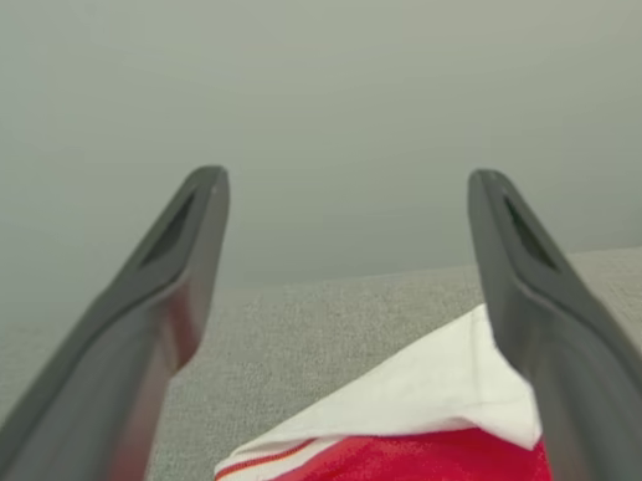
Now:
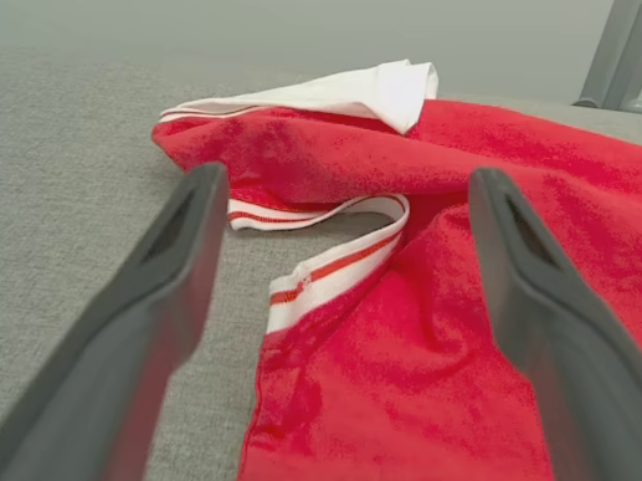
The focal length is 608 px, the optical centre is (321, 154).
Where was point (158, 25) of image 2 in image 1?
hidden
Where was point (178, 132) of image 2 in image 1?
out of view
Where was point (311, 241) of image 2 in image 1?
out of view
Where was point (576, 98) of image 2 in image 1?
out of view
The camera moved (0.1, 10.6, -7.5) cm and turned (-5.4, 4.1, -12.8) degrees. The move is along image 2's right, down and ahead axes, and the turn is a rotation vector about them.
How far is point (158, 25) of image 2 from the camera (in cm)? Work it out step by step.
In image 1: hidden, so can't triangulate
Depth by eye ≈ 71.0 cm
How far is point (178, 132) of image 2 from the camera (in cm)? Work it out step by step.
In image 1: out of view, so can't triangulate
Depth by eye ≈ 28.0 cm
